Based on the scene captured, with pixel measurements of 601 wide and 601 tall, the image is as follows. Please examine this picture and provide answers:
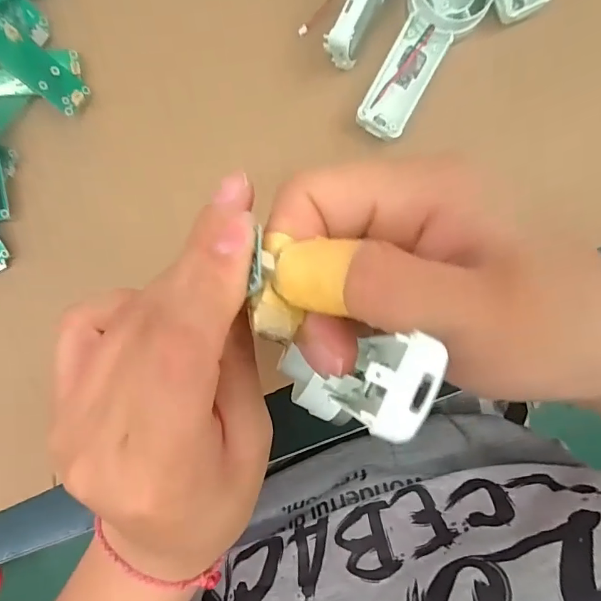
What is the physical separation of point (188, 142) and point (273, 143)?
45 millimetres

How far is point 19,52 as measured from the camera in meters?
0.223

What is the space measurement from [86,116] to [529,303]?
0.224m

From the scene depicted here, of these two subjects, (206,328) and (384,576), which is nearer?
(206,328)

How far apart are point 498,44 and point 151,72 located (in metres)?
0.178

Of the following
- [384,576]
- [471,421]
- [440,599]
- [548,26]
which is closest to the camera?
[440,599]

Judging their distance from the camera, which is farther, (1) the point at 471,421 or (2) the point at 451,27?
(1) the point at 471,421

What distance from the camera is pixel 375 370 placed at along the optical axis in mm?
100

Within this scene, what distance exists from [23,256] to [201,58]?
0.455 feet

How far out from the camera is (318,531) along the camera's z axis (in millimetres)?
222

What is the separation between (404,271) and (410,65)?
18.7cm

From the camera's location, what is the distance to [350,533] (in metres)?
0.216

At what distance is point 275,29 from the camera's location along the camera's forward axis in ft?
0.830

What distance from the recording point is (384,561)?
20.0 cm

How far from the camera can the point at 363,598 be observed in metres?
0.181

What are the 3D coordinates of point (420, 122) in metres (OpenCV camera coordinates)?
(0.060, -0.090, 0.259)

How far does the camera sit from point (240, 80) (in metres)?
0.251

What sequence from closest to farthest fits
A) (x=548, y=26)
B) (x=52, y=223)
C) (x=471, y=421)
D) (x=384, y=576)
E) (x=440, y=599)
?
(x=440, y=599), (x=384, y=576), (x=52, y=223), (x=548, y=26), (x=471, y=421)

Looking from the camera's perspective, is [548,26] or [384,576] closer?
[384,576]

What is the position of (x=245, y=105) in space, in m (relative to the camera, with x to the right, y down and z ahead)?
(-0.031, -0.099, 0.251)

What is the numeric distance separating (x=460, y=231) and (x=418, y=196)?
0.013 meters

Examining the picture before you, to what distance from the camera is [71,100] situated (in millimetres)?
231

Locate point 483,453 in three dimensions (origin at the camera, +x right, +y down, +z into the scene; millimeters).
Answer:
(123, 106, 312)
